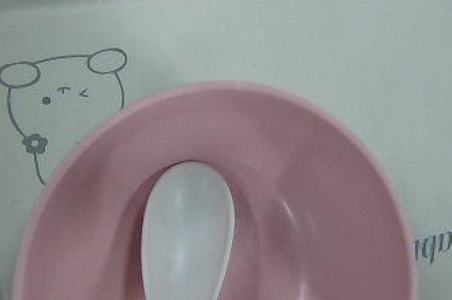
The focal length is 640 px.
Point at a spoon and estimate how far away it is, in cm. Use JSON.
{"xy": [187, 228], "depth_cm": 26.4}
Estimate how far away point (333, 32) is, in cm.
35.5
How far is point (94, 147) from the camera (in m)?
0.22
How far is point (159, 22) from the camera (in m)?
0.32
